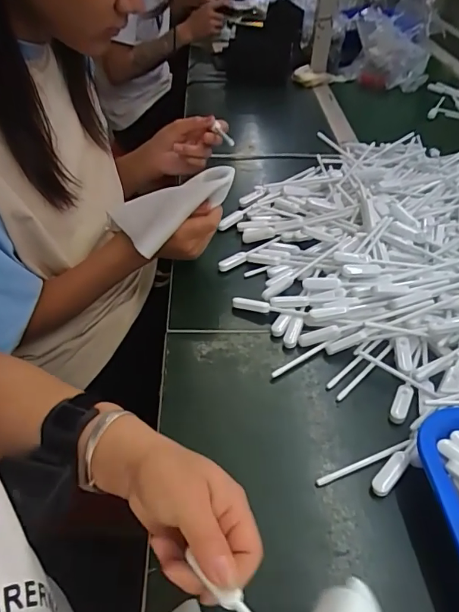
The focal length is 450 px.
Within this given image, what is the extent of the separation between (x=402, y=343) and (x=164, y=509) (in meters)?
0.310

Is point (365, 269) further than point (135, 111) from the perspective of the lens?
No

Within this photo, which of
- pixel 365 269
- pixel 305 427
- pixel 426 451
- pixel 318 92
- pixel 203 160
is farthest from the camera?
pixel 318 92

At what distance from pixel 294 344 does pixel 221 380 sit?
93mm

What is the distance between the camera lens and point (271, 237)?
62.9cm

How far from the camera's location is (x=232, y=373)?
0.471 metres

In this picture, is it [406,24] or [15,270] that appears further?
[406,24]

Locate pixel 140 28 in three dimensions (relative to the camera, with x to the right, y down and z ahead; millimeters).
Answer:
(-265, -823, 1343)

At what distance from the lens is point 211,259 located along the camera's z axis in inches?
23.26

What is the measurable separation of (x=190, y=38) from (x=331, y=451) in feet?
4.622

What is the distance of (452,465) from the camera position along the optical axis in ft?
1.149

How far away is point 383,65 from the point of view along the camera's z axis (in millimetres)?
1098

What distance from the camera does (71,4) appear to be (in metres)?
0.449

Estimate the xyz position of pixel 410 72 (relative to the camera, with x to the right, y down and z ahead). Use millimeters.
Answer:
(415, -534, 1063)

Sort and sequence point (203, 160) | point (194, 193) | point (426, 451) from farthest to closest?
point (203, 160) → point (194, 193) → point (426, 451)

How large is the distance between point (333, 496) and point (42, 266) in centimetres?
46.6

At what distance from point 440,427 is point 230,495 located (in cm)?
19.6

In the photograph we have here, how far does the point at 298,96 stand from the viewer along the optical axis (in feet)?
3.590

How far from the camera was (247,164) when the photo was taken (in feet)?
2.626

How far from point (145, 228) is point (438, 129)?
2.441ft

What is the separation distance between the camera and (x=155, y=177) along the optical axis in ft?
2.485

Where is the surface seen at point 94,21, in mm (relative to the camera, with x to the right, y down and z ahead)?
(-139, -293, 464)

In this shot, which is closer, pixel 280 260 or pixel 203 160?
pixel 280 260
